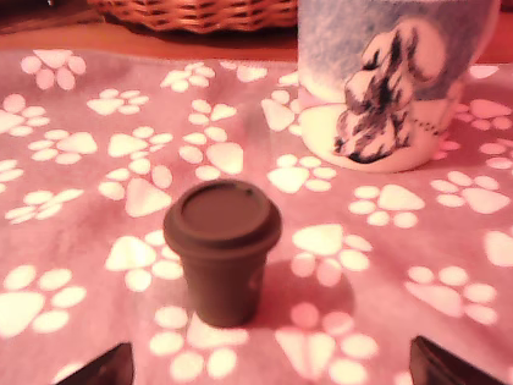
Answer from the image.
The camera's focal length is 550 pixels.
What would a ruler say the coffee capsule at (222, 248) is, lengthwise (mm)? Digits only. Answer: 46
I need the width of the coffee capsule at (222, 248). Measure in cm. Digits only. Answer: 3.1
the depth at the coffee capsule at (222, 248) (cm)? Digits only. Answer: 15.6
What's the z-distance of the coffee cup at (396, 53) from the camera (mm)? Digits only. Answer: 219
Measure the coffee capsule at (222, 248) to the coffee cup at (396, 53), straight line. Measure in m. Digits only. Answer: 0.118
